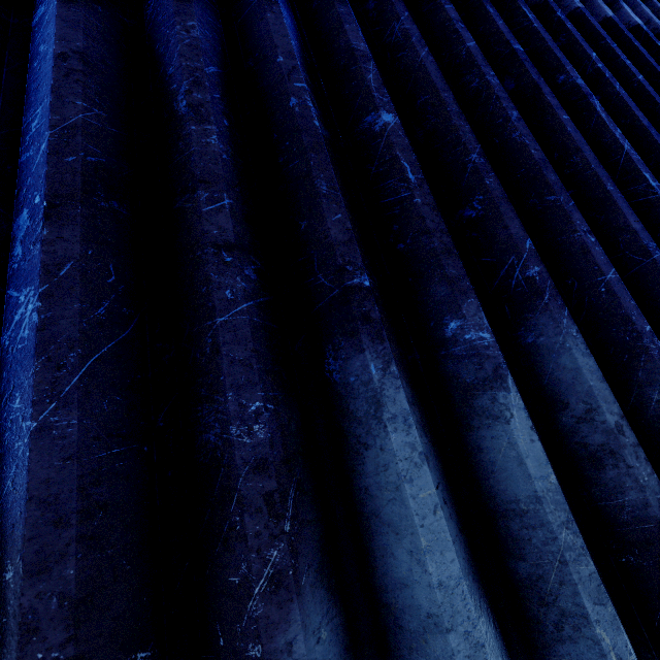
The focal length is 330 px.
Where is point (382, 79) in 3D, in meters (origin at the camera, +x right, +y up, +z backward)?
(0.33, 1.57, -2.08)

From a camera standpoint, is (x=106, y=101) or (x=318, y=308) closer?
(x=318, y=308)

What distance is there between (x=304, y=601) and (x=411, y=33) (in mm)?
3178

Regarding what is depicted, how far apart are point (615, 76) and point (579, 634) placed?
4.47 meters

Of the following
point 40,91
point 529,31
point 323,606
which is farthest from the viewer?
point 529,31

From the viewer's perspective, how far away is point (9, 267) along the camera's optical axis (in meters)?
1.15

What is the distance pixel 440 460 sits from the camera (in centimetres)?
126

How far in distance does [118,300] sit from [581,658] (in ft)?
6.28

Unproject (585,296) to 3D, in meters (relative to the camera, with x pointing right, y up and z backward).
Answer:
(1.39, 0.18, -1.80)

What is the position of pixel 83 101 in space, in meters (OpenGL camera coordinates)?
(-1.00, 0.93, -1.34)

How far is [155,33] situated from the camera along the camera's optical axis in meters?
1.75

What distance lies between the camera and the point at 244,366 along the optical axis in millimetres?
1085

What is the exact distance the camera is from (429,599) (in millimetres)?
976

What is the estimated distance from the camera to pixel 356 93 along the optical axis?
6.35 ft

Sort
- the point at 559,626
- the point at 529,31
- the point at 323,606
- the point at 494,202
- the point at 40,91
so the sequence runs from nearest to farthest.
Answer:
the point at 323,606
the point at 559,626
the point at 40,91
the point at 494,202
the point at 529,31

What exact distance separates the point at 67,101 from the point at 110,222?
0.56m

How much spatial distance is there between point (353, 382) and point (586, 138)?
288 cm

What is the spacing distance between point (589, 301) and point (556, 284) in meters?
0.18

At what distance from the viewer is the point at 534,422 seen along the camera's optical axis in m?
1.47

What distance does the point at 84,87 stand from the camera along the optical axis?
137 cm

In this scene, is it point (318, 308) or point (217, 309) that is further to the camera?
point (318, 308)

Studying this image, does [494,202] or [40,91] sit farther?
[494,202]

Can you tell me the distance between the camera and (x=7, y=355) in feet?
3.34
